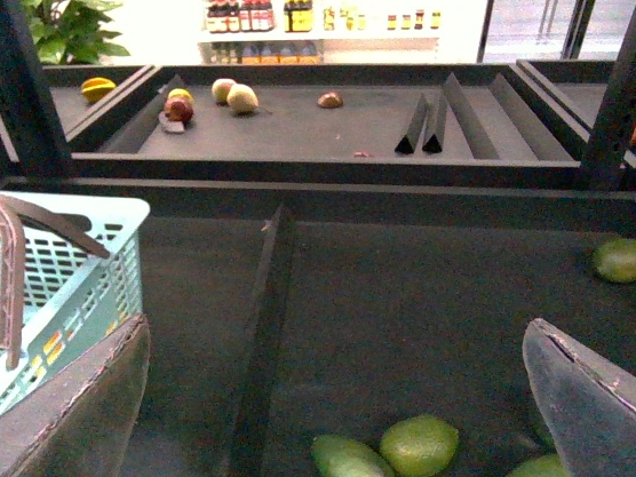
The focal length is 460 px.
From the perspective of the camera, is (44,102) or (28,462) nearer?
(28,462)

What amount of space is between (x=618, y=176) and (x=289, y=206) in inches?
23.01

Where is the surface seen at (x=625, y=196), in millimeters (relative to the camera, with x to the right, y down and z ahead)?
(527, -73, 797)

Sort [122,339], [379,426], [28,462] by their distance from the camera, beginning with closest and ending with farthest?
[28,462] < [122,339] < [379,426]

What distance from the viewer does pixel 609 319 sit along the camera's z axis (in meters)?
0.653

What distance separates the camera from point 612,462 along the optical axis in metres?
0.078

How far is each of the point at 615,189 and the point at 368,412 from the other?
0.629 metres

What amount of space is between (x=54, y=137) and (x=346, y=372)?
708 millimetres

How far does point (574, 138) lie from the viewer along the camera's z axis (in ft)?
3.126

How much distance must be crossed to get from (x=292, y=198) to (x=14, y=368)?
560 mm

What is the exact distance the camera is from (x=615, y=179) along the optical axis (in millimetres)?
813

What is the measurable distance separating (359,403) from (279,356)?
0.412ft

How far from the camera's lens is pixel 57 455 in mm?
66

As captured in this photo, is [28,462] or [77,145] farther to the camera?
[77,145]

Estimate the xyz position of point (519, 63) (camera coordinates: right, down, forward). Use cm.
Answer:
(60.2, -52.3, 136.7)

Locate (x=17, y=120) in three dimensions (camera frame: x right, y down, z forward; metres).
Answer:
(-0.555, -0.218, 0.808)

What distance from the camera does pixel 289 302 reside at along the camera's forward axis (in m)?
0.694

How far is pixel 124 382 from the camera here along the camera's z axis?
0.084 meters

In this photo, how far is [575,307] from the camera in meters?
0.676

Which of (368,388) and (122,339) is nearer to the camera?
(122,339)

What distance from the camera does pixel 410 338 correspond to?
630 mm

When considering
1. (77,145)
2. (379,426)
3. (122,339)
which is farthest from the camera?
(77,145)

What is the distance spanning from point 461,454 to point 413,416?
0.064 metres
